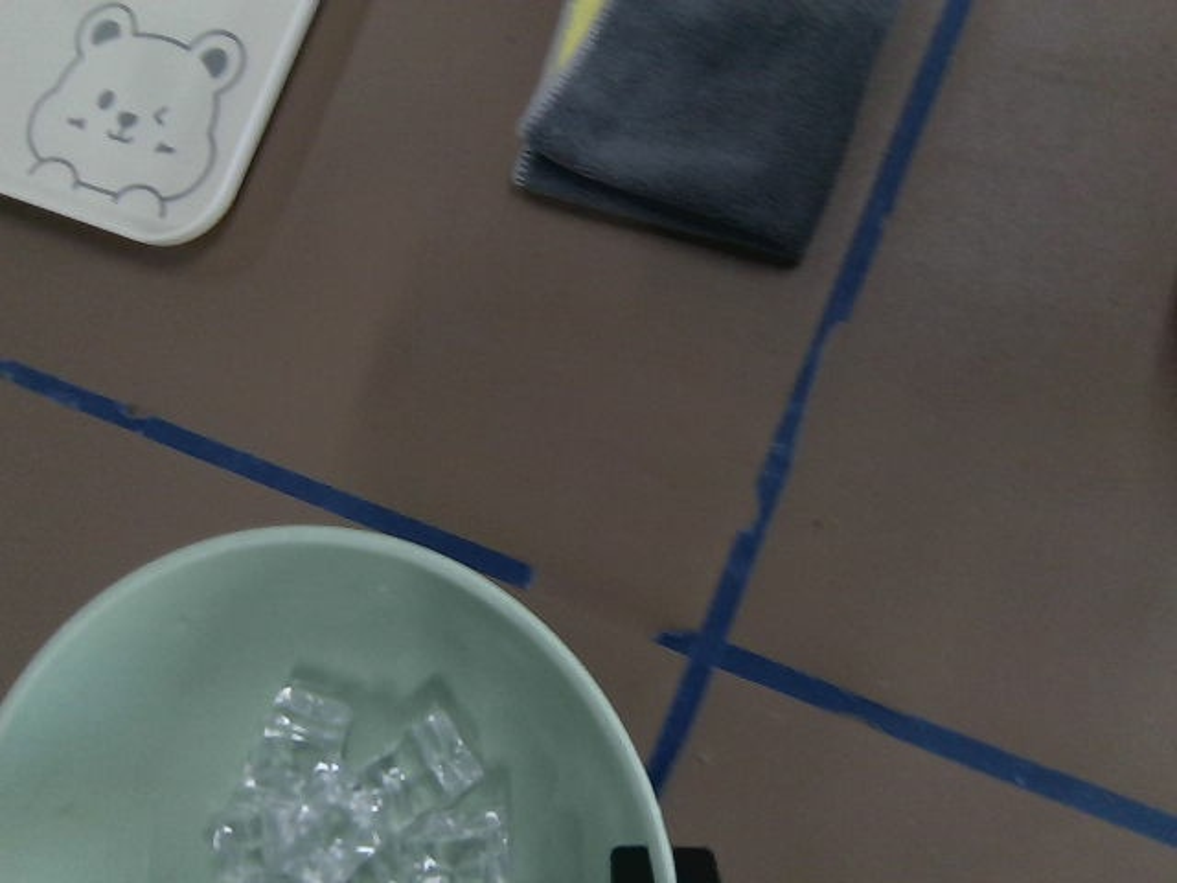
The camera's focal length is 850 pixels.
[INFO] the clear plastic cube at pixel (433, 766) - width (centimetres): 1.8
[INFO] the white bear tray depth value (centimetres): 38.8
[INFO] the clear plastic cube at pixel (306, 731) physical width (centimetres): 1.9
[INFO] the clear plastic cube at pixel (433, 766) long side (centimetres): 2.6
